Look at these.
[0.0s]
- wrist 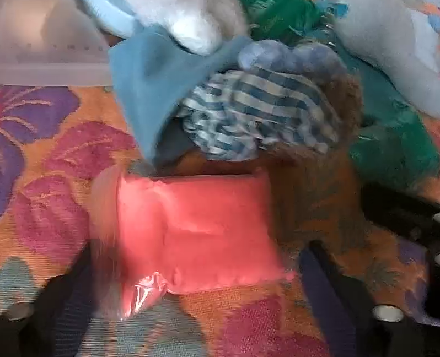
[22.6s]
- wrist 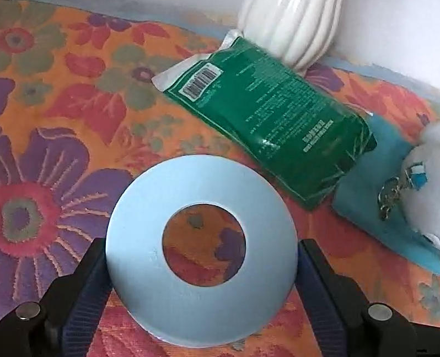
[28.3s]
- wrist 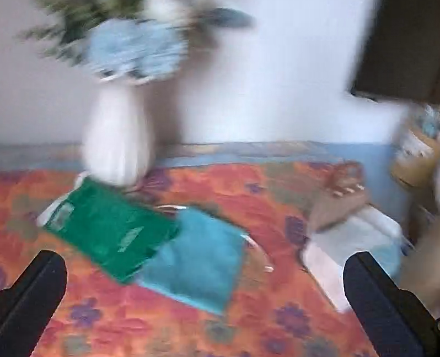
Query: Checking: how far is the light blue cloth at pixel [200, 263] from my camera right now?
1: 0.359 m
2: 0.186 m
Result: 1: 0.359 m
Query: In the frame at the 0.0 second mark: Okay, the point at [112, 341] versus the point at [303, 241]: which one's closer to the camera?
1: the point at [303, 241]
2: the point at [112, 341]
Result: 2: the point at [112, 341]
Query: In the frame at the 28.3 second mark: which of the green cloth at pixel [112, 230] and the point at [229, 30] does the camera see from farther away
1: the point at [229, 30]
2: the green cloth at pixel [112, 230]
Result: 1: the point at [229, 30]
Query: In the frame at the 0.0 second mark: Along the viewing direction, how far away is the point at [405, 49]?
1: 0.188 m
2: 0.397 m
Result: 1: 0.188 m
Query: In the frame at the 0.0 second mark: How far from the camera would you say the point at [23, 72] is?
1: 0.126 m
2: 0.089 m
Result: 1: 0.126 m
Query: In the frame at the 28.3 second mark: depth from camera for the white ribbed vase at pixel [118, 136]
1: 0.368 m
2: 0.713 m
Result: 1: 0.368 m
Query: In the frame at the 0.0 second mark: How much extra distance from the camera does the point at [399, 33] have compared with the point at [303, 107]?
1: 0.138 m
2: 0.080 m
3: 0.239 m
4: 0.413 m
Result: 2: 0.080 m
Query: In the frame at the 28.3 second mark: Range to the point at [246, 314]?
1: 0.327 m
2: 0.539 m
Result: 1: 0.327 m
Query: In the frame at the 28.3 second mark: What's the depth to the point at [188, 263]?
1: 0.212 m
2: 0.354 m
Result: 2: 0.354 m
